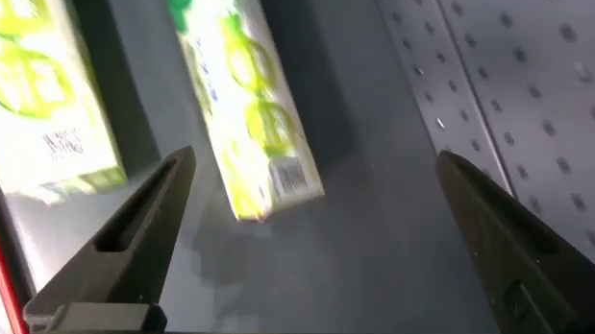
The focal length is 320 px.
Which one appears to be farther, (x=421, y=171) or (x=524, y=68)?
(x=421, y=171)

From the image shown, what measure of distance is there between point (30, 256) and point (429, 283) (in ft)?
0.94

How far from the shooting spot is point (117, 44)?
206mm

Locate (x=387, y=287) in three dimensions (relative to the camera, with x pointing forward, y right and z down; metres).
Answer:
(0.256, 0.074, 0.098)

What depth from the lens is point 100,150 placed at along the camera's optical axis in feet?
0.47

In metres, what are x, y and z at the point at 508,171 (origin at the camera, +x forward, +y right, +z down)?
(0.234, 0.158, 0.003)

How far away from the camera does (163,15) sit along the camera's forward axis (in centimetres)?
22.3

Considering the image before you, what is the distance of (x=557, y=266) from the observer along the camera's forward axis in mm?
71

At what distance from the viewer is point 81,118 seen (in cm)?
14.2

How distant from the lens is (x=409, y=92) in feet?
0.94

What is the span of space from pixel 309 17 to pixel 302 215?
0.566 ft

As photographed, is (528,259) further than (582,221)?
No

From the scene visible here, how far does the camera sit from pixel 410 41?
0.27 m

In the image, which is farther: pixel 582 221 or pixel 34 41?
pixel 582 221

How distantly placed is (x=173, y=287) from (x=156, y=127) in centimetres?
10.1

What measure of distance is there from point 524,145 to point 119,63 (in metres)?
0.28

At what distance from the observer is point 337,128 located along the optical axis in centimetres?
26.6

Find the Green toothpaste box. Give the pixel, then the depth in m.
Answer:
[47,101], 0.136 m
